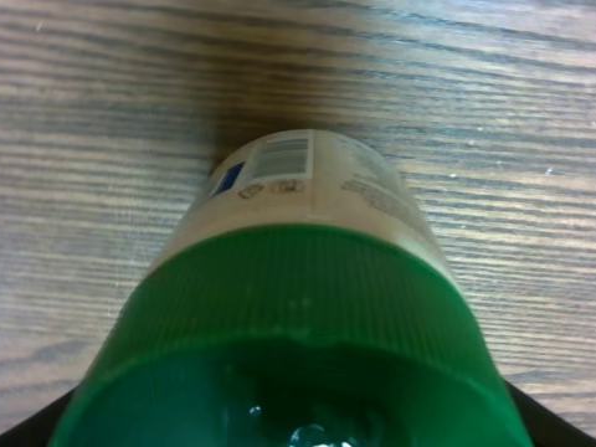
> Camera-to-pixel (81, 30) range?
10.7 cm
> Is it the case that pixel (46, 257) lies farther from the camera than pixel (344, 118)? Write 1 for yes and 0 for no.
1
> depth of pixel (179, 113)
11.6 cm
